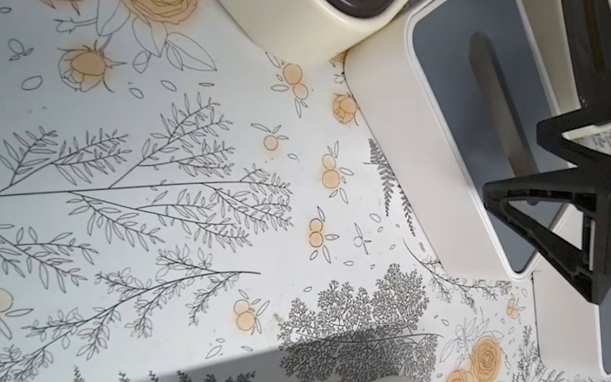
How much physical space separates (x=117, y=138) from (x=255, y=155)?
0.222 feet

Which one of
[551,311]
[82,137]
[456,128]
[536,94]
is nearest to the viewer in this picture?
[82,137]

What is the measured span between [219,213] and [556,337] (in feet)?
1.01

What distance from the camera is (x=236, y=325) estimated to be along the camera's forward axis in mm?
265

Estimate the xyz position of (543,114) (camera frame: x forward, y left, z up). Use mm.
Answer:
(335, -174, 53)

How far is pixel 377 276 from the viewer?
316 mm

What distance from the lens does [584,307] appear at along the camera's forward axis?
1.178ft

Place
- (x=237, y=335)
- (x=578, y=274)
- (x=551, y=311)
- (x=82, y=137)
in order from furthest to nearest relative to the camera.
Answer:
(x=551, y=311), (x=237, y=335), (x=82, y=137), (x=578, y=274)

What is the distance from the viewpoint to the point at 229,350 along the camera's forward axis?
26.0cm

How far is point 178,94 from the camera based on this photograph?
264 millimetres

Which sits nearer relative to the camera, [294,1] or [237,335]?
[294,1]

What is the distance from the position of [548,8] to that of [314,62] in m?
0.19

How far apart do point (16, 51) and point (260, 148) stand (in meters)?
0.11

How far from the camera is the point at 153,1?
0.862 ft

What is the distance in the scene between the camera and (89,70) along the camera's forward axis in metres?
0.24

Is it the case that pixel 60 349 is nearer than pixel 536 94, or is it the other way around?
pixel 60 349

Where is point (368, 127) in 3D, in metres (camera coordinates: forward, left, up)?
(0.327, -0.045, 0.039)

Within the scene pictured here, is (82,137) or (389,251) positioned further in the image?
(389,251)

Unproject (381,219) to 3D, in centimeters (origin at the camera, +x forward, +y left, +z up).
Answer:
(32.3, -5.4, -1.9)

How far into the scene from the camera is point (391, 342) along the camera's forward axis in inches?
12.48

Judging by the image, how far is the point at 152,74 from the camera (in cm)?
25.9

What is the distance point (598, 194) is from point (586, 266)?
0.04 m
